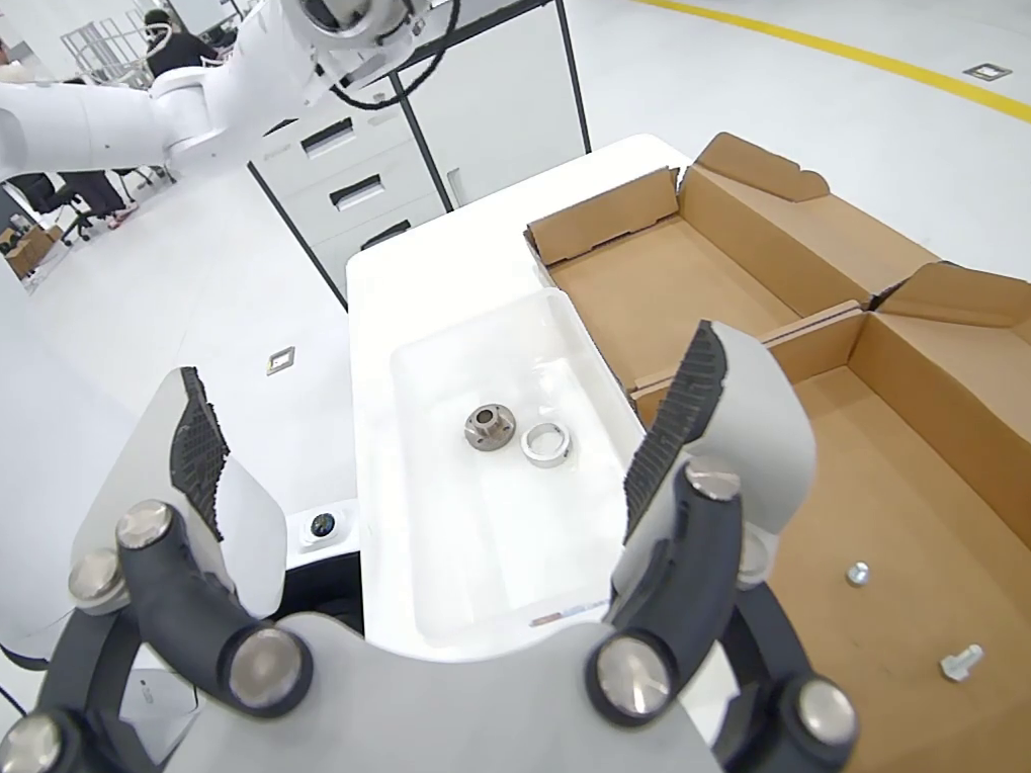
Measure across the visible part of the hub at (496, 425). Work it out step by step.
Actual span ≈ 5.5 cm
Opposite edges: (465, 433), (515, 421)
Span in the image = √((515 - 465)² + (433 - 421)²) = 51 px
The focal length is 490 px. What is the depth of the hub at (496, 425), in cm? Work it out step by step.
Depth = focal length × actual span / span in the image = 490 × 5.5 / 51 = 52.8 cm
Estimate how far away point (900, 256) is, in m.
0.56
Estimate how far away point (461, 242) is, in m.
0.82
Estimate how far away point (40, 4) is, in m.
5.06
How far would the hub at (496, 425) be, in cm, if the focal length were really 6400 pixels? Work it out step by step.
Depth = focal length × actual span / span in the image = 6400 × 5.5 / 51 = 690.2 cm
